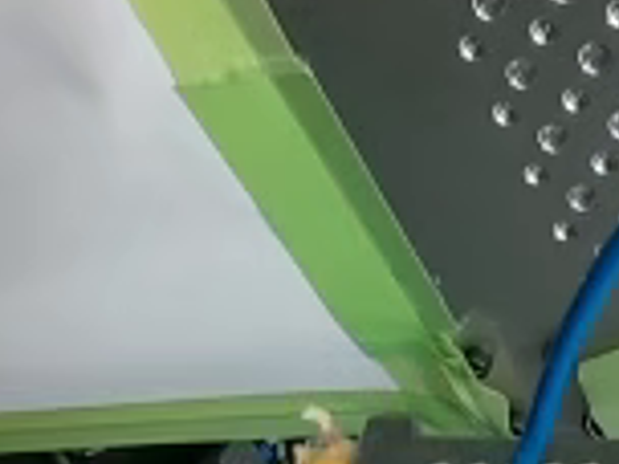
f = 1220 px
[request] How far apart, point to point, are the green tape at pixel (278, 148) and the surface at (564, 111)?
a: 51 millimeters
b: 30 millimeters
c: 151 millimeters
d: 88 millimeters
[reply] d
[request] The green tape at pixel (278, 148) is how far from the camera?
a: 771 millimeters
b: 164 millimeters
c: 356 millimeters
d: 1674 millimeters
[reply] c
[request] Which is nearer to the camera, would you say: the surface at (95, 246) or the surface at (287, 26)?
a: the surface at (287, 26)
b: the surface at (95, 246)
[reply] a
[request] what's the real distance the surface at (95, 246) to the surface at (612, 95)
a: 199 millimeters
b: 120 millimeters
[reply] a
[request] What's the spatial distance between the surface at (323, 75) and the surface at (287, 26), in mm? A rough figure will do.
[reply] 16 millimeters
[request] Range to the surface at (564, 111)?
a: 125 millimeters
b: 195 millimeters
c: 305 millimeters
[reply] c
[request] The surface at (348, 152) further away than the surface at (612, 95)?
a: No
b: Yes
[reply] b
